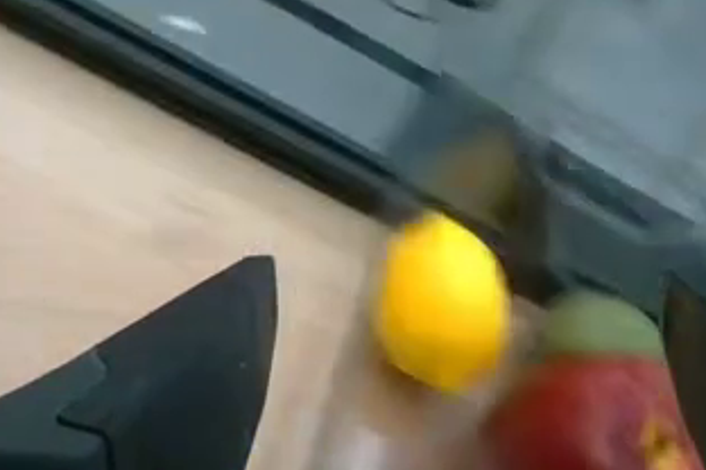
how wide would u say the fruit at (442, 308) is -> 4.8 cm.
How much distance separates the camera from the fruit at (442, 308)? -> 26.5 cm.
